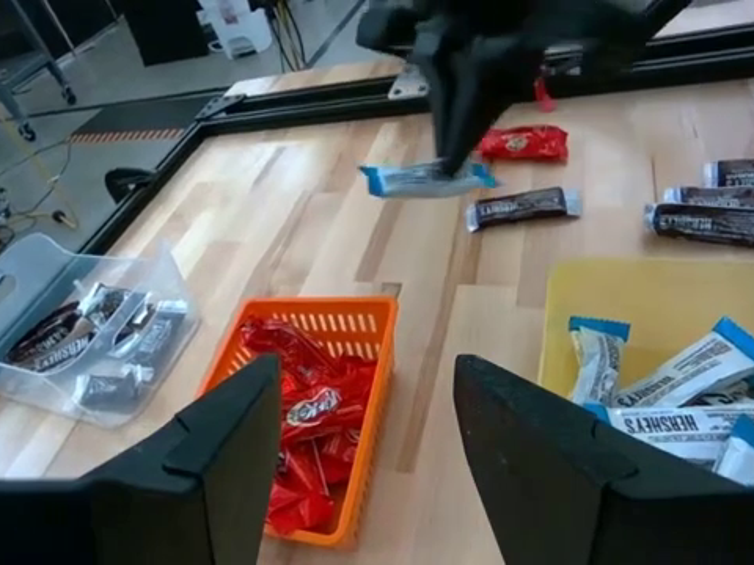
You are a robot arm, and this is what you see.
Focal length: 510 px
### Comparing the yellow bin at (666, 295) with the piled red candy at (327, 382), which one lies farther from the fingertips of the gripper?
yellow bin

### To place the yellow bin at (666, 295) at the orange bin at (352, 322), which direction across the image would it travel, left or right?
left

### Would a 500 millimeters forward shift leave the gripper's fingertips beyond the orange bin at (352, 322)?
yes

